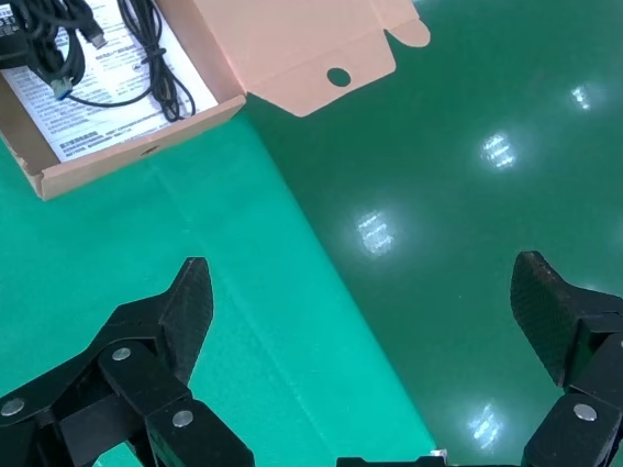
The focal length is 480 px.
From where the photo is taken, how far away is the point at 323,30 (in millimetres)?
516

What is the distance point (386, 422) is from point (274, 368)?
138mm

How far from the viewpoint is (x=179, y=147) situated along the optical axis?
0.450 m

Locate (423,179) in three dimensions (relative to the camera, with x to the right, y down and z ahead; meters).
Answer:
(0.138, -0.066, 0.585)

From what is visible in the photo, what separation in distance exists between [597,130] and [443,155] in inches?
12.29

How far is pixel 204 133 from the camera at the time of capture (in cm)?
46.5

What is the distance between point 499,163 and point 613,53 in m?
0.340

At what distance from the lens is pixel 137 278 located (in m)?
0.406

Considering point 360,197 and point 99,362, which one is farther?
point 360,197

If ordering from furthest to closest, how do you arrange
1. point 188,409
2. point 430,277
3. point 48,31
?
point 430,277
point 48,31
point 188,409

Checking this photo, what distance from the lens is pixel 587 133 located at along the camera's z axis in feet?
2.379

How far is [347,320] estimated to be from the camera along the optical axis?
0.495 m

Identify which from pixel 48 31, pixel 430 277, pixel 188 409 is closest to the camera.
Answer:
pixel 188 409

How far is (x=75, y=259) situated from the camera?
0.387m

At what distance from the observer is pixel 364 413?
1.570 feet

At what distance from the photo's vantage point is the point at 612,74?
767mm

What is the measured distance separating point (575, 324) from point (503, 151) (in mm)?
599

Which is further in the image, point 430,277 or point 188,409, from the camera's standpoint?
point 430,277

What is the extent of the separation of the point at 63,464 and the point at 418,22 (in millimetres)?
619

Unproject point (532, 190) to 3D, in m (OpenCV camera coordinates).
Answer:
(0.312, -0.061, 0.664)

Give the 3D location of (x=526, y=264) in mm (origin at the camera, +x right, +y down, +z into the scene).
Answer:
(64, 9, 139)

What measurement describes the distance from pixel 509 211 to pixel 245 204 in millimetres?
375

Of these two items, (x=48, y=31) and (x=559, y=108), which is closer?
(x=48, y=31)
